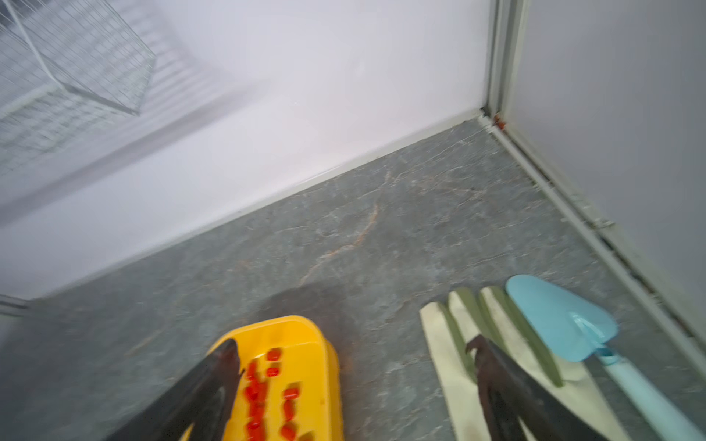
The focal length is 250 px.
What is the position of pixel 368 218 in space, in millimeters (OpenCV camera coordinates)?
(23, 6, 411)

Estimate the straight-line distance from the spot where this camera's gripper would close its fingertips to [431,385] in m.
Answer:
0.23

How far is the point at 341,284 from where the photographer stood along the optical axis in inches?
14.33

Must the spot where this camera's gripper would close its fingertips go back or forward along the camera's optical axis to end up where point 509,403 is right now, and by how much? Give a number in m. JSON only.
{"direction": "back", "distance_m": 0.023}

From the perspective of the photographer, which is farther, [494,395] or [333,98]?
[333,98]

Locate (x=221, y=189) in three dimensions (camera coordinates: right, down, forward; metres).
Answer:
(-0.267, -0.047, 0.493)

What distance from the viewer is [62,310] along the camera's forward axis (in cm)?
55.8

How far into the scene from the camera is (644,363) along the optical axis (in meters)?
0.22

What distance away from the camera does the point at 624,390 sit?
216mm

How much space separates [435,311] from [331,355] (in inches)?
5.11

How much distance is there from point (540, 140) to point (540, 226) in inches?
5.76

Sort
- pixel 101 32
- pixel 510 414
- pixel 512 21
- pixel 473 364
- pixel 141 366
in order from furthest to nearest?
pixel 141 366, pixel 512 21, pixel 101 32, pixel 473 364, pixel 510 414

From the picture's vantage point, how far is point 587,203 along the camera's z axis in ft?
1.04

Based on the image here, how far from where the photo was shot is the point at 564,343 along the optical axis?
23.2 centimetres

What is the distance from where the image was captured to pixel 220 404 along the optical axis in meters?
0.09

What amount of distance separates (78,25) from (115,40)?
0.03m

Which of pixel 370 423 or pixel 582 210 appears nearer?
pixel 370 423

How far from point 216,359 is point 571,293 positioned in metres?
0.33

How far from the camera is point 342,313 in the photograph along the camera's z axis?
340mm

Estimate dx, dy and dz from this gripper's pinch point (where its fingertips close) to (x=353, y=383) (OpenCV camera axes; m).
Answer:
(-0.002, 0.135, 0.196)

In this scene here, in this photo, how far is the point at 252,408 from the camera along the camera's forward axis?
11.99 inches

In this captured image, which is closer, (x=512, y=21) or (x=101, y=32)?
(x=101, y=32)

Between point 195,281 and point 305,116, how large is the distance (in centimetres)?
35.4

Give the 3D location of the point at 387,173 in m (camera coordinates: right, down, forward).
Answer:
(0.060, -0.070, 0.452)

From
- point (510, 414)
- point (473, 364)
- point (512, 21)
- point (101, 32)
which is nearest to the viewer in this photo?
point (510, 414)

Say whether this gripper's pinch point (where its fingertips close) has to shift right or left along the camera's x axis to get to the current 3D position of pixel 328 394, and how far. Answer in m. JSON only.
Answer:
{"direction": "left", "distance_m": 0.026}

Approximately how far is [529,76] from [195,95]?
19.97 inches
